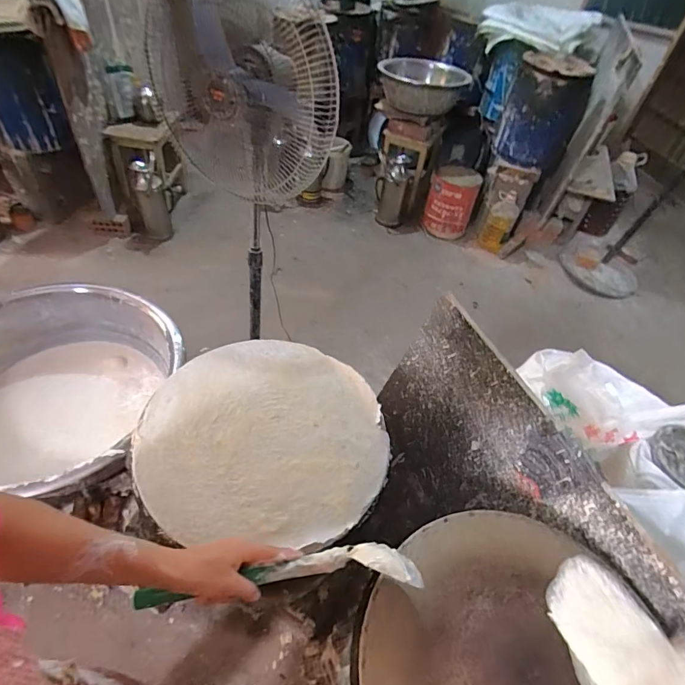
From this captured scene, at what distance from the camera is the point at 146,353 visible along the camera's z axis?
33.53 inches

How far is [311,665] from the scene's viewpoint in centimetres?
97.0

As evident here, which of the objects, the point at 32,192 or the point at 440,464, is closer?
the point at 440,464

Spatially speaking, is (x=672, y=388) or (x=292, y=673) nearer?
(x=292, y=673)

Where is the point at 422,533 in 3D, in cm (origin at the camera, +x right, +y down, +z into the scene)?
(10.4, 25.1, 54.6)

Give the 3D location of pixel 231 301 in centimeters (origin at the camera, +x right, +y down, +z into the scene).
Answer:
(-44.8, -15.8, 169.6)

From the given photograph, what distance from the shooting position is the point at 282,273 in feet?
6.435

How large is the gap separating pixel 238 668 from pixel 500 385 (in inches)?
35.49

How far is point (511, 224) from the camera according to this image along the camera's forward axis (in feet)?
6.785

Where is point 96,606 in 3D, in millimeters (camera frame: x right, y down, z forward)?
(-588, 631, 963)

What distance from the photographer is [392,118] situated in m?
2.074

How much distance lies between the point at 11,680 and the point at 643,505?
968 mm

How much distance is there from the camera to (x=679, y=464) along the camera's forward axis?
3.451 feet

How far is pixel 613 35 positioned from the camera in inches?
83.11

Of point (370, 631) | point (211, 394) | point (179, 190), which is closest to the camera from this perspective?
point (370, 631)

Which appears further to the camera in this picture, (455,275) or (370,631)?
(455,275)

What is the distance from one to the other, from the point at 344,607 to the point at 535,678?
68.7 cm

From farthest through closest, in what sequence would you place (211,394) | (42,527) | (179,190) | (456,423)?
1. (179,190)
2. (456,423)
3. (211,394)
4. (42,527)

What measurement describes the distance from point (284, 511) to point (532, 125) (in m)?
2.017

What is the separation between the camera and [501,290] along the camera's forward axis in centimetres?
183.9

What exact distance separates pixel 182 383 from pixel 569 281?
6.301ft

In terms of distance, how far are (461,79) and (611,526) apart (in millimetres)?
2040

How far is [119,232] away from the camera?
170.2 centimetres
